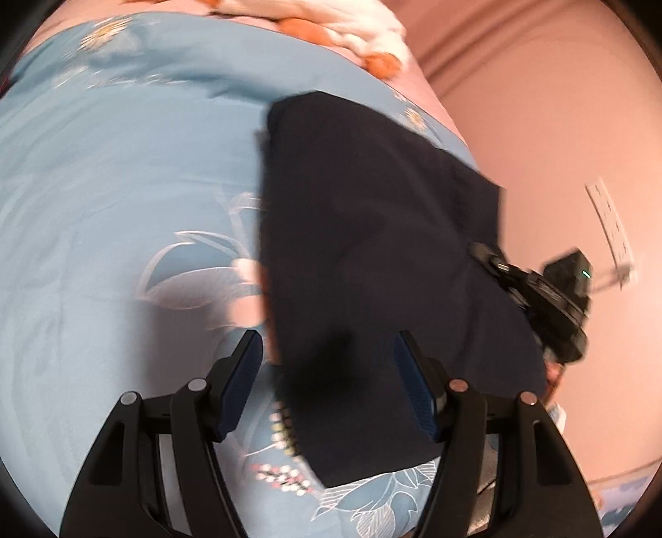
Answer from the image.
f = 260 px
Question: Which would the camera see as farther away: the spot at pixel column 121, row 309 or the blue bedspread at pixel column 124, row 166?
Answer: the blue bedspread at pixel column 124, row 166

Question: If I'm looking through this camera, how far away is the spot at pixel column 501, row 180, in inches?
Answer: 37.2 inches

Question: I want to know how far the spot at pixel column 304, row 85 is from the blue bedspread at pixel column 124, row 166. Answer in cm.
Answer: 22.9 centimeters

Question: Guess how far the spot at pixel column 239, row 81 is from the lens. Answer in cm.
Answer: 22.3 centimeters

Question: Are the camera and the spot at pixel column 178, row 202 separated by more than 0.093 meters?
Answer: yes

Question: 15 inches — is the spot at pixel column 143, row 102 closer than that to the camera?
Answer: yes

